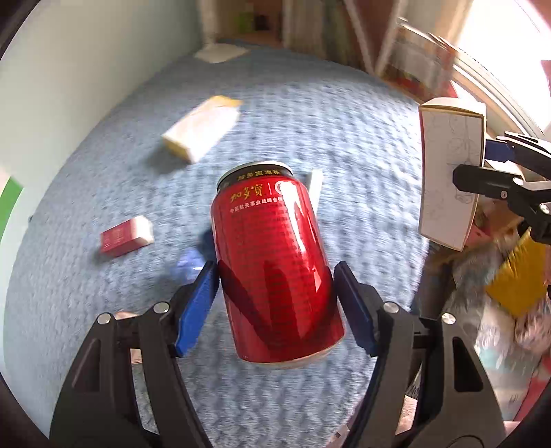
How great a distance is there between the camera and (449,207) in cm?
12.3

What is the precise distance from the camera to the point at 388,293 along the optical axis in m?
0.212

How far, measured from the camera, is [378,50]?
0.346 meters

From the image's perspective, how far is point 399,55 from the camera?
36.4 cm

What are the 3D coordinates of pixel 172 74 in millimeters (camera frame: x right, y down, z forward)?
(-268, -361, 409)

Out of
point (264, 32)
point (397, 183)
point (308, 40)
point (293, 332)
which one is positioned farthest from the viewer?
point (264, 32)

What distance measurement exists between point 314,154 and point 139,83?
49.9 cm

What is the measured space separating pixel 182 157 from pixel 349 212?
9.71 inches

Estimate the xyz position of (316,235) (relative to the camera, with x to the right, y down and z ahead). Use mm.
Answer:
(21, 11, 112)

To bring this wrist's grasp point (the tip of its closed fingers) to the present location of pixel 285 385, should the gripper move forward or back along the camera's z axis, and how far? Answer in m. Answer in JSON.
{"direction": "forward", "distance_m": 0.039}

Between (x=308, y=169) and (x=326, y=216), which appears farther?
(x=308, y=169)

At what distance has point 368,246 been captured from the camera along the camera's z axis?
23.7cm

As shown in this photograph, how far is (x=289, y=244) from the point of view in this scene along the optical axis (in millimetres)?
100

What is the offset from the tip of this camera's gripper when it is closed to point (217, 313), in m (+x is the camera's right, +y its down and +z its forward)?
(-0.062, 0.068, 0.072)

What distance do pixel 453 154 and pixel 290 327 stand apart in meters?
0.142

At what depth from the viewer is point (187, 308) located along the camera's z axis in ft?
0.245

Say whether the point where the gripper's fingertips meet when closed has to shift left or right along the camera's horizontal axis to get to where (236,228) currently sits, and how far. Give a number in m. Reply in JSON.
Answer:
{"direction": "left", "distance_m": 0.020}

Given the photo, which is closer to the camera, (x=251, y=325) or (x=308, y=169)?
(x=251, y=325)

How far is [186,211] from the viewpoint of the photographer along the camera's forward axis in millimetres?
251

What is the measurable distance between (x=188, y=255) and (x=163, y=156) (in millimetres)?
178

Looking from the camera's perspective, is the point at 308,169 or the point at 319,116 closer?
the point at 308,169

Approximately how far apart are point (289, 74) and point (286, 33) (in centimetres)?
18.1

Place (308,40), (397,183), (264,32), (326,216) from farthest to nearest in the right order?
(264,32) → (308,40) → (397,183) → (326,216)

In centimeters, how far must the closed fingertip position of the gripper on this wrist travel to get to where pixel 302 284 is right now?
3.8

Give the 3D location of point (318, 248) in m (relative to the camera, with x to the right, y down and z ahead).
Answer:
(0.022, 0.017, 0.109)

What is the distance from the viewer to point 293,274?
95 millimetres

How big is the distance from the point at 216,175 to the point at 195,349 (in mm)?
217
